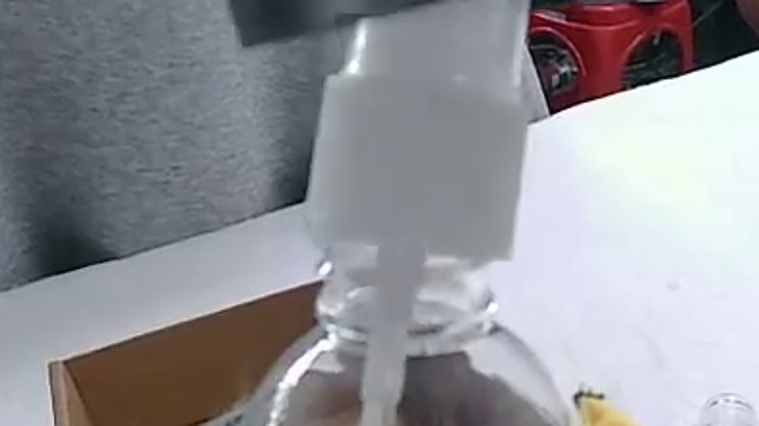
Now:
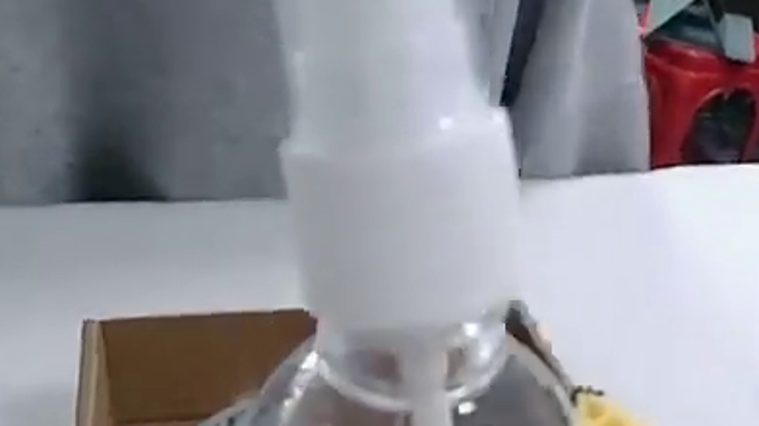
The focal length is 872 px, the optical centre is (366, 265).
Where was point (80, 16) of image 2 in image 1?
out of view
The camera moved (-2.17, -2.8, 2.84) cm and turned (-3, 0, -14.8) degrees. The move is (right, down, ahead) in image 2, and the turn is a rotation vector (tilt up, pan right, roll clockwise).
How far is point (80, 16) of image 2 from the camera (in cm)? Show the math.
Same point in image 1: out of view, so can't triangulate
Depth ~ 36.7 cm
